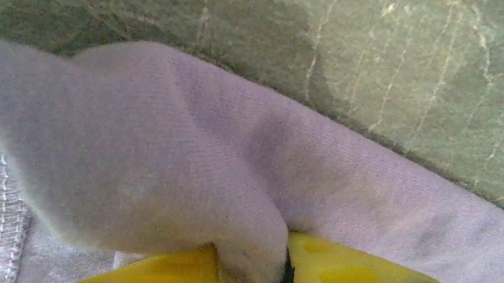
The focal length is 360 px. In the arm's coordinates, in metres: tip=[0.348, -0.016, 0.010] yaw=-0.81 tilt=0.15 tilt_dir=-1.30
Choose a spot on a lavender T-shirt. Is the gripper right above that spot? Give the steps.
Lavender T-shirt: pixel (139, 141)
Where the gripper would land: (247, 246)
Gap right in the picture ≈ -0.020 m
Gap up in the picture ≈ 0.041 m
Picture right, in the arm's axes = (cos(yaw), sin(yaw)) = (cos(-0.81), sin(-0.81)) = (0.689, -0.724)
Picture up, in the arm's axes = (-sin(yaw), cos(yaw)) = (0.724, 0.689)
Move = gap right · picture right + gap up · picture up = -0.020 · (0.689, -0.724) + 0.041 · (0.724, 0.689) = (0.016, 0.043) m
Goal = tip + move = (0.348, -0.016) + (0.016, 0.043) = (0.364, 0.027) m
Length of the move = √(0.016² + 0.043²) = 0.046 m
Lined up (within 0.02 m)? 0.046 ≥ 0.02, so no
